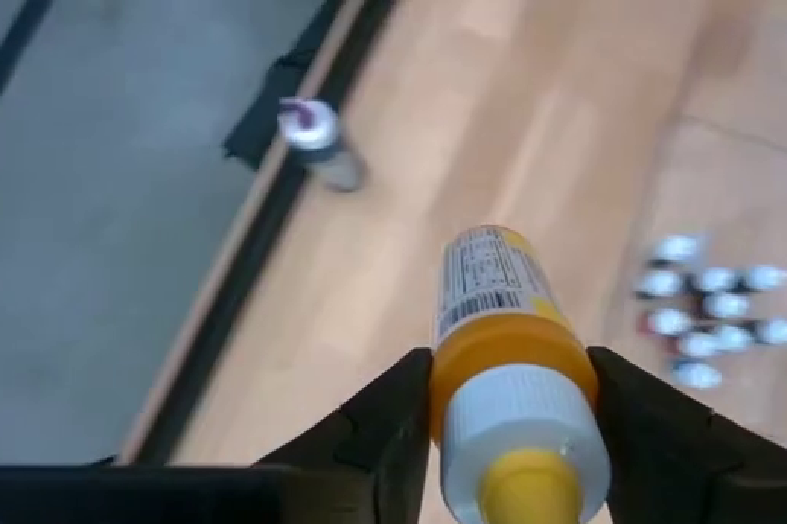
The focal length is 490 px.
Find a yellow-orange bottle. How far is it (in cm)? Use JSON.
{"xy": [512, 378], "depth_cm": 8.2}
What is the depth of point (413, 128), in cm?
40.1
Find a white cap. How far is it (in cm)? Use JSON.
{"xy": [519, 408], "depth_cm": 7.7}
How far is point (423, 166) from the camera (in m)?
0.397
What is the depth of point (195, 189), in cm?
127.2
